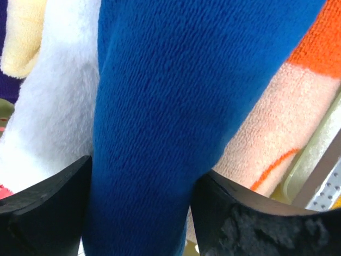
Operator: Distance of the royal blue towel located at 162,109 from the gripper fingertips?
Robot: 6.5 cm
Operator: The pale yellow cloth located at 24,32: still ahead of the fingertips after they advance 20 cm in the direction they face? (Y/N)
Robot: N
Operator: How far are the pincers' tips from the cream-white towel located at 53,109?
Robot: 6.0 cm
